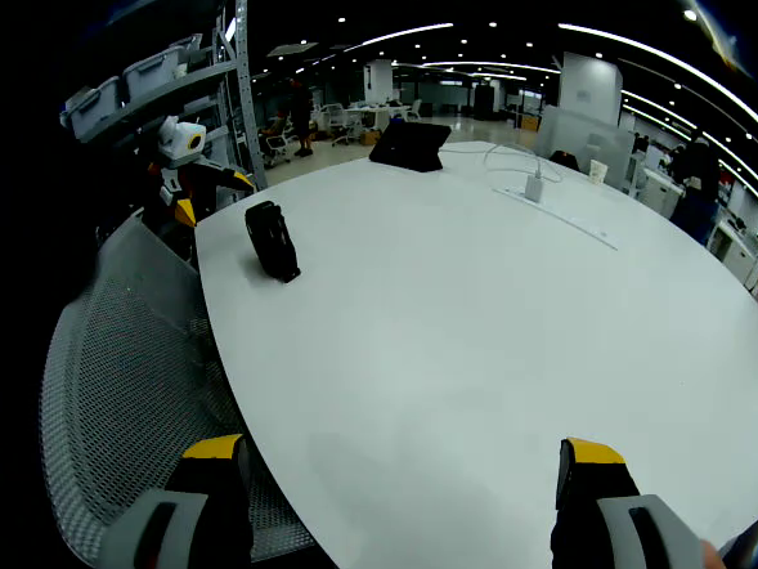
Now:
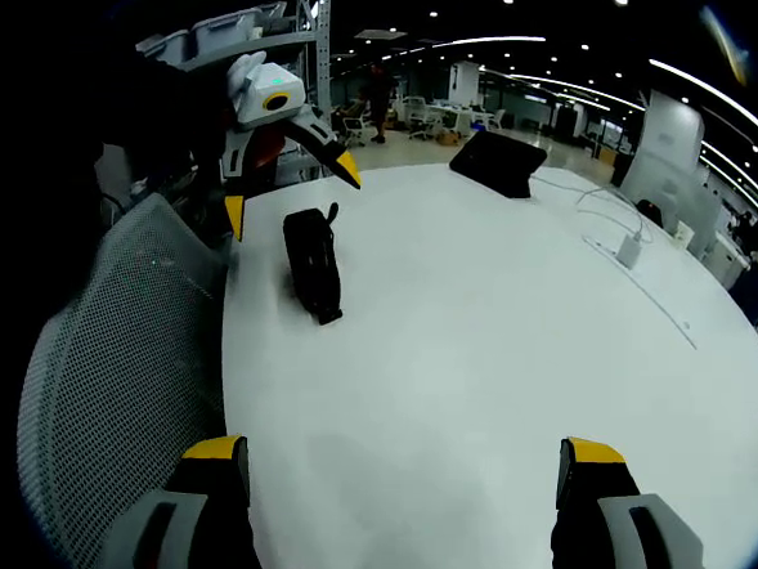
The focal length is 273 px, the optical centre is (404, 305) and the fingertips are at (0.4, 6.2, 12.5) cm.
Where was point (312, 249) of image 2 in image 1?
[270, 225]
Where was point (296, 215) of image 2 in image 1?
[253, 208]
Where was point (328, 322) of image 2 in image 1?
[291, 280]
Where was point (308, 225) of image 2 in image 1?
[264, 213]
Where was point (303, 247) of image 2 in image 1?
[263, 226]
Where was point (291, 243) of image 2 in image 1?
[253, 229]
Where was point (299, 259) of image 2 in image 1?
[261, 236]
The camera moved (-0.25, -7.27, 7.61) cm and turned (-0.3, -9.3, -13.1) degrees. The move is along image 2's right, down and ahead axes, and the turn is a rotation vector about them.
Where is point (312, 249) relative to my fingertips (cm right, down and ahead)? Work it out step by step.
Match in image 1: (270, 225)
Lens distortion: too large to triangulate
Depth by eye ≈ 24.6 cm
Right of the camera ≈ -8.8 cm
Down from the camera ≈ -5.4 cm
Offset = (right, down, depth) - fingertips = (-8.8, -5.4, 24.6) - (0.4, 6.2, 12.5) = (-9.2, -11.6, 12.1) cm
Between the fingers? no
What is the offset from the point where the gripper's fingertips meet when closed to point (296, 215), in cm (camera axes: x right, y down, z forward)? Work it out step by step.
Match in image 1: (253, 208)
Lens distortion: too large to triangulate
Depth by eye ≈ 25.7 cm
Right of the camera ≈ -11.1 cm
Down from the camera ≈ -9.3 cm
Offset = (right, down, depth) - fingertips = (-11.1, -9.3, 25.7) - (0.4, 6.2, 12.5) = (-11.5, -15.5, 13.2) cm
Between the fingers? no
